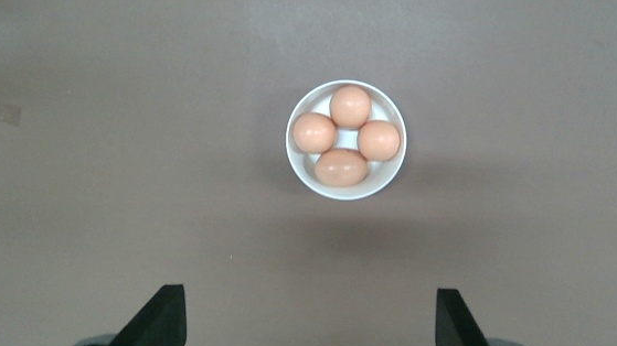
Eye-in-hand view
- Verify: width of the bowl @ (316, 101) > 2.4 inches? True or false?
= true
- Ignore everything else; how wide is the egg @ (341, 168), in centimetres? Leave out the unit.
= 5.3
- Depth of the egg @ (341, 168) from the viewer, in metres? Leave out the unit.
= 0.431
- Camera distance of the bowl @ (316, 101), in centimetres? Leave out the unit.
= 44.2
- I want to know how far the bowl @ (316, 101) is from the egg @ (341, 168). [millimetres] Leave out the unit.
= 73
